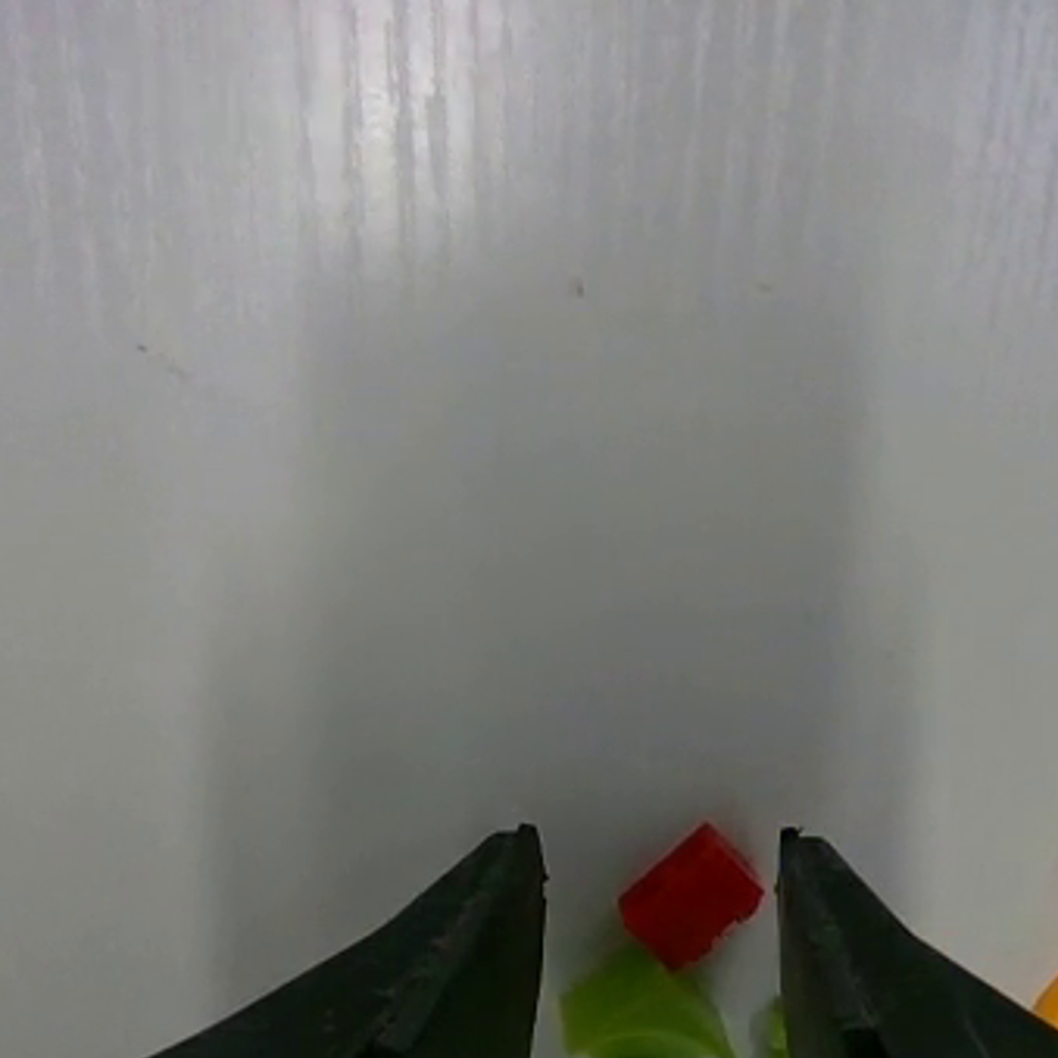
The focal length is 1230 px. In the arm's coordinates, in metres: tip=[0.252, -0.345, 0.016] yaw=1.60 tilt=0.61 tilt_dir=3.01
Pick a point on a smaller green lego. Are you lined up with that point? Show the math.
Smaller green lego: at (641, 1022)
Where the gripper would land if it went straight down: (651, 843)
Error right in the picture ~ -0.003 m
Error up in the picture ~ -0.020 m
Picture right, in the arm's axes = (cos(yaw), sin(yaw)) = (cos(1.60), sin(1.60)) = (-0.029, 1.000)
Picture up, in the arm's axes = (-sin(yaw), cos(yaw)) = (-1.000, -0.029)
Move = error right * picture right + error up * picture up = -0.003 * (-0.029, 1.000) + (-0.020) * (-1.000, -0.029) = (0.020, -0.002) m
Goal = tip + move = (0.252, -0.345) + (0.020, -0.002) = (0.272, -0.347) m
Length of the move = sqrt(0.020**2 + (-0.002)**2) = 0.02010 m
Lined up (within 0.02 m)? 0.02010 >= 0.02, so no
